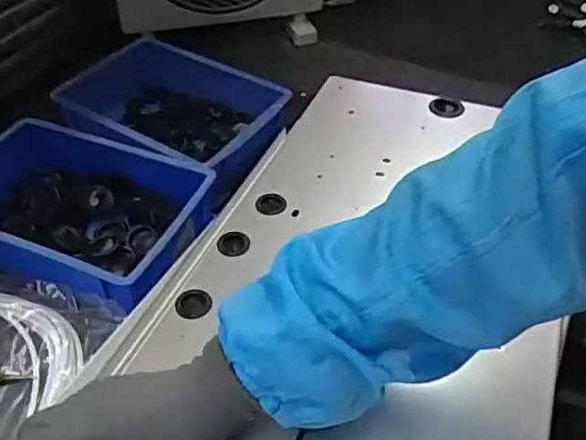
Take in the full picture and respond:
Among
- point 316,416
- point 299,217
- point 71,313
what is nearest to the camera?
point 316,416

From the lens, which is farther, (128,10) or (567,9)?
(567,9)

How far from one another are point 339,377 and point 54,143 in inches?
24.16

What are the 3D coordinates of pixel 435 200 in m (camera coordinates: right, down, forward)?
(0.078, -0.011, 0.337)

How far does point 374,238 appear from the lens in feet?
1.167

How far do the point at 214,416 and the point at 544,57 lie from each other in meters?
1.050

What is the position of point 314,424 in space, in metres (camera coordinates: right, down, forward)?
(0.013, 0.125, 0.377)

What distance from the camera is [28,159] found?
82.5cm

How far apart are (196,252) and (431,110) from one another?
13.20 inches

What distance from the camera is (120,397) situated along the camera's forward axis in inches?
14.60

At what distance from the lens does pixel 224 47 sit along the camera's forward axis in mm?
1146

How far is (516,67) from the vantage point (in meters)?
1.161

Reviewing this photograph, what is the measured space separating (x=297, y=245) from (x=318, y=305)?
0.131ft

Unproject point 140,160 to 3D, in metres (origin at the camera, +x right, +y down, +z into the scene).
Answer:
(-0.197, -0.077, 0.793)

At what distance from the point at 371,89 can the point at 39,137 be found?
1.466 ft

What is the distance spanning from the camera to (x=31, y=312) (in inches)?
27.07

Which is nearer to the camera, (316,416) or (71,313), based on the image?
(316,416)

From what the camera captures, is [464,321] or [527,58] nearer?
[464,321]

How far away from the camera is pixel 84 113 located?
844mm

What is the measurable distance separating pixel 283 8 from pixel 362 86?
1.551ft

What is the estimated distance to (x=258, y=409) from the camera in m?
0.376

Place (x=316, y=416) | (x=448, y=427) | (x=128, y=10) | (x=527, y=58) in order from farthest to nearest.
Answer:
(x=527, y=58)
(x=128, y=10)
(x=448, y=427)
(x=316, y=416)

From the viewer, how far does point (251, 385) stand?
366 millimetres
